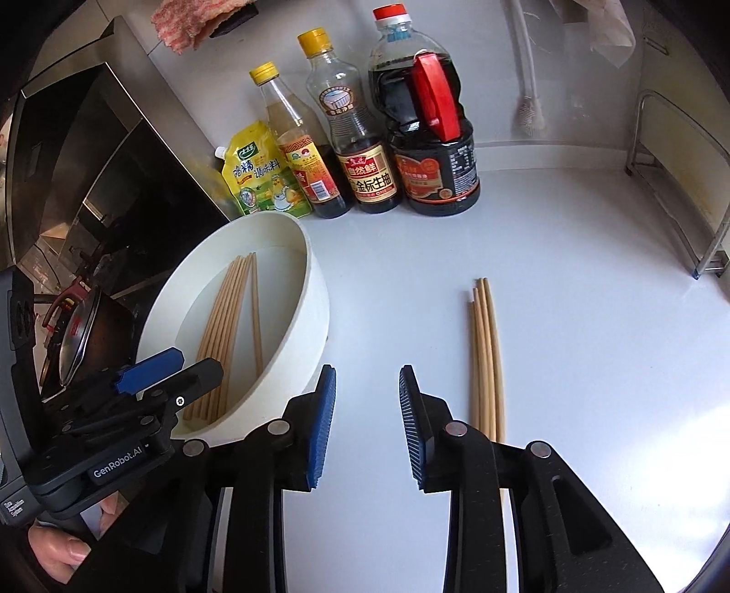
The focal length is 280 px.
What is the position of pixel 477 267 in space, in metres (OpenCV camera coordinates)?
(0.116, -0.045, 0.276)

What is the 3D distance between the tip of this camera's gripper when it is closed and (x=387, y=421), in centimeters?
11.5

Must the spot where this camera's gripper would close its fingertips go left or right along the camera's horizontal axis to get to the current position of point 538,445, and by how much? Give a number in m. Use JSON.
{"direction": "right", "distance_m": 0.049}

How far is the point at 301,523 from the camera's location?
0.196 m

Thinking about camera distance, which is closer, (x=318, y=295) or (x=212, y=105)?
(x=318, y=295)

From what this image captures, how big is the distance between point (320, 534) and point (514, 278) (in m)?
0.304

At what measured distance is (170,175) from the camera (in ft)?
1.037

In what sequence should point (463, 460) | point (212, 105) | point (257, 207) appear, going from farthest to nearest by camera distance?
point (257, 207), point (212, 105), point (463, 460)

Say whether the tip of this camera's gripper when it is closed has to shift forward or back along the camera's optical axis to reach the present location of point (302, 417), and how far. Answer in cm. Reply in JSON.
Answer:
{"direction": "back", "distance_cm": 4.3}

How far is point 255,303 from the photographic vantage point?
319mm

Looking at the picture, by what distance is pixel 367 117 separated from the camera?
0.265 m

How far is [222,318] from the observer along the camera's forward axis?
330 millimetres

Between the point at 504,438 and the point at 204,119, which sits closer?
the point at 504,438

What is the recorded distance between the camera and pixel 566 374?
0.191 meters

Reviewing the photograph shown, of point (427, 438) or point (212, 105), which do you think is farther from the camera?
point (212, 105)

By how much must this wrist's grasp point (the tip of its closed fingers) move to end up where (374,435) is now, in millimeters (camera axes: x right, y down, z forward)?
(6, 70, 95)

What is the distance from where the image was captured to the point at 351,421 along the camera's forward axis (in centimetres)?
23.8

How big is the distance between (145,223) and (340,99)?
446 millimetres

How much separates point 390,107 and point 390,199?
0.137 m

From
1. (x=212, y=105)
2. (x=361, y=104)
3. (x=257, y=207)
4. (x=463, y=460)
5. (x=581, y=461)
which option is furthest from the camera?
(x=257, y=207)

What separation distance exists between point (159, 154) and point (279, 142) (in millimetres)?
198

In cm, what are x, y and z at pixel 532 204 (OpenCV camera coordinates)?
(21.1, -13.6, 29.5)

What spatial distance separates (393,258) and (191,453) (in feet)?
0.951

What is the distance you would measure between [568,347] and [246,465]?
254 mm

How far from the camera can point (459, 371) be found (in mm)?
229

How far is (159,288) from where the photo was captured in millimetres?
539

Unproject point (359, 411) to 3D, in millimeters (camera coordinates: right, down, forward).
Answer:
(-7, 90, 240)
